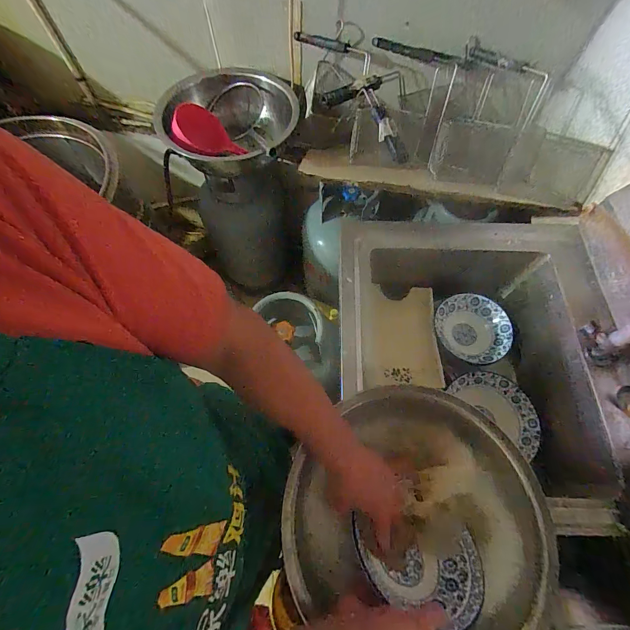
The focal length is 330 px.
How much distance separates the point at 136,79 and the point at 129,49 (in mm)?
89

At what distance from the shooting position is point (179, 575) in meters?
0.262

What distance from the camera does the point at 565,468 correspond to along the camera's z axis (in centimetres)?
63.8

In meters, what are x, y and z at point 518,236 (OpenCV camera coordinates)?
(0.486, -0.187, 0.786)

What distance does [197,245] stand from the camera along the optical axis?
1.261m

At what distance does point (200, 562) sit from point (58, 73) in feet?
5.102

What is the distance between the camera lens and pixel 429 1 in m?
0.853

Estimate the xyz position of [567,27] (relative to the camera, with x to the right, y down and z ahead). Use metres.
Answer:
(0.648, -0.738, 0.845)

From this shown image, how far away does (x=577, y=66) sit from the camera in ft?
2.802

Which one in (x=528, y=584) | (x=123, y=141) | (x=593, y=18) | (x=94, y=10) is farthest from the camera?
(x=123, y=141)

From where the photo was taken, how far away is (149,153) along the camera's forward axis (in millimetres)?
1347

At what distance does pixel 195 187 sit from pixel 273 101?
58.1cm

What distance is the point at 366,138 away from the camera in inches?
36.82

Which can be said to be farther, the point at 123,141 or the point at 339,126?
the point at 123,141

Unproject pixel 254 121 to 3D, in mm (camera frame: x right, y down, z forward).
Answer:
(-192, -616, 1049)

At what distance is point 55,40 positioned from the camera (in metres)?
1.042

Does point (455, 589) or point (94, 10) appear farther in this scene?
point (94, 10)

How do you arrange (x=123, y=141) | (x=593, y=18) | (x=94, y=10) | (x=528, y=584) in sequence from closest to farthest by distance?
1. (x=528, y=584)
2. (x=593, y=18)
3. (x=94, y=10)
4. (x=123, y=141)

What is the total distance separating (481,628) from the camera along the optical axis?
41.8cm

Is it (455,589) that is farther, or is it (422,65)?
(422,65)

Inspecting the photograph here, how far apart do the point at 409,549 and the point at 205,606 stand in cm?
31.8

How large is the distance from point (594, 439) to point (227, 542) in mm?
696

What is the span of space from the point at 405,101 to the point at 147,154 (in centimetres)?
102.7
